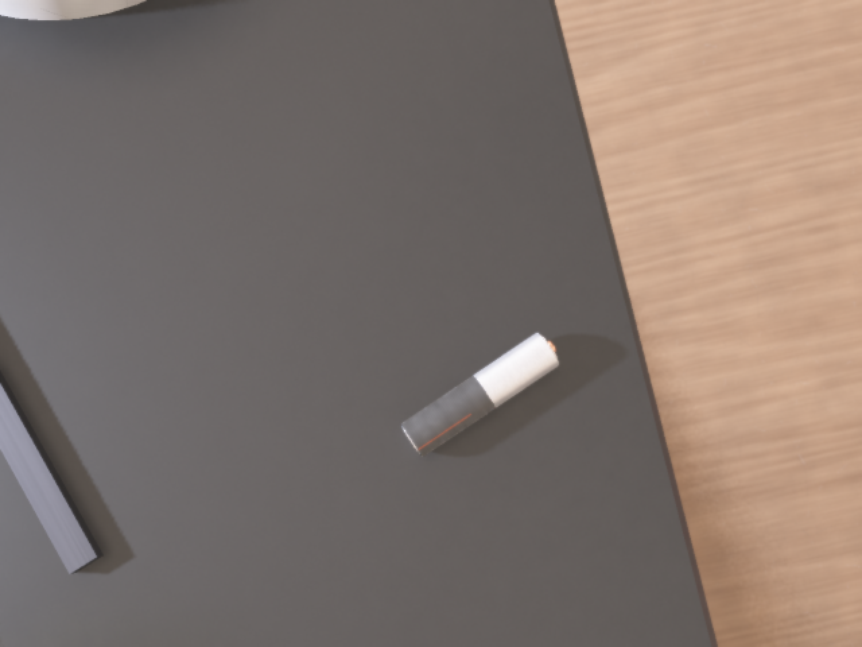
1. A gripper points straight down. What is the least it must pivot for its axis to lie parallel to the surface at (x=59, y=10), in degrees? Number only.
9
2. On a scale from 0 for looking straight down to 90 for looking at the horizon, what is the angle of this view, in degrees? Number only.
9
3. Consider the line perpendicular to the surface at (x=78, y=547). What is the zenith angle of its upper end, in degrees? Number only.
0
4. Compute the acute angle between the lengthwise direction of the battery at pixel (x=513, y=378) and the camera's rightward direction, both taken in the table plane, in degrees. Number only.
34
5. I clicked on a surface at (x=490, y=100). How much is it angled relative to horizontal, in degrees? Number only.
0
